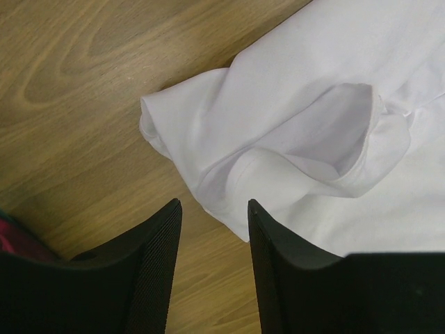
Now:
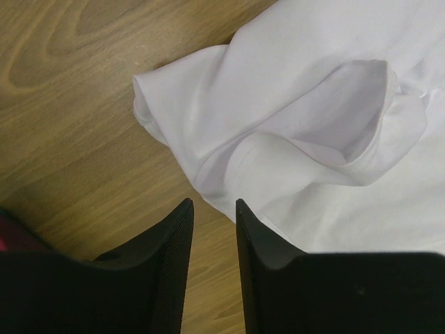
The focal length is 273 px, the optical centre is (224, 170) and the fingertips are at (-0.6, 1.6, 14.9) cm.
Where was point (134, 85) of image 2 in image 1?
[141, 104]
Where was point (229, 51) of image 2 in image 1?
[229, 74]
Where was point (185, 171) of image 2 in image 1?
[188, 183]
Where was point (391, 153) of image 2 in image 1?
[378, 168]
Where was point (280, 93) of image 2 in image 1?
[276, 112]
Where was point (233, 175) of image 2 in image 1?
[233, 187]
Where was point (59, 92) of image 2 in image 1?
[70, 108]
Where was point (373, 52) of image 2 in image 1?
[361, 75]
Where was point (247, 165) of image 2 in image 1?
[246, 178]
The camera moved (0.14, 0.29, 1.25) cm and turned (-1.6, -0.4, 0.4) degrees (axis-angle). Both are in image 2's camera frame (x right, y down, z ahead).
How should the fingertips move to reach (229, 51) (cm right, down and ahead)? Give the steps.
In image 1: (229, 74)
Lens distortion: small
With the camera's turn undone = (229, 74) rotated by (1.6, 0.4, -0.4) degrees = (230, 65)
Parallax in y = 65 - 51 = 14 px
Pixels from centre = 65 - 170 = -105 px
Depth = (focal length × move down - pixels from centre × move ahead) / parallax = (273 × 0.29 - (-105) × 1.25) / 14 = (79.17 - (-131.25)) / 14 = 210.42 / 14 = 15.0 cm
Right of the camera = (x - centre x) × depth / focal length = (229 - 224) × 15.0 / 273 = 0.3 cm
Down from the camera = (y - centre y) × depth / focal length = (51 - 170) × 15.0 / 273 = -6.5 cm
Offset = (right, down, depth) - fingertips = (0.3, -6.5, 15.0) - (-0.6, 1.6, 14.9) = (0.9, -8.1, 0.1) cm
Is that point where the fingertips would close? no
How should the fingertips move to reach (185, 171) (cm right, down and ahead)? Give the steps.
In image 1: (188, 183)
Lens distortion: small
With the camera's turn undone = (188, 183) rotated by (1.6, 0.4, -0.4) degrees = (190, 176)
Parallax in x = 190 - 185 = 5 px, too small to triangulate
Estimated depth ≈ 18.3 cm
Right of the camera = (x - centre x) × depth / focal length = (185 - 224) × 18.3 / 273 = -2.6 cm
Down from the camera = (y - centre y) × depth / focal length = (171 - 170) × 18.3 / 273 = 0.1 cm
Offset = (right, down, depth) - fingertips = (-2.6, 0.1, 18.3) - (-0.6, 1.6, 14.9) = (-2.0, -1.5, 3.4) cm
Is that point where the fingertips would close? no
